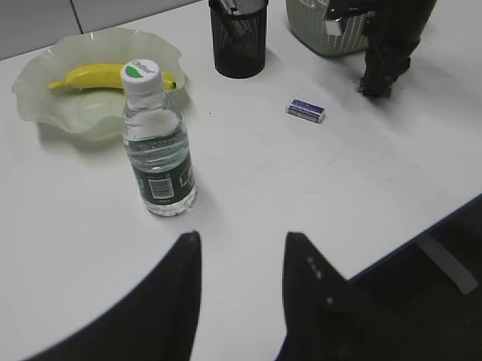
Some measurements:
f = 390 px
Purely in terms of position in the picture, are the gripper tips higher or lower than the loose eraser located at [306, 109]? lower
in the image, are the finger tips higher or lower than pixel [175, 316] higher
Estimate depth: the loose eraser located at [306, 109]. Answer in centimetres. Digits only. 50.9
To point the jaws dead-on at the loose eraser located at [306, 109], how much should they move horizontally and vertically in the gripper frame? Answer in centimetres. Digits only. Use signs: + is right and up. [9.0, -5.3]
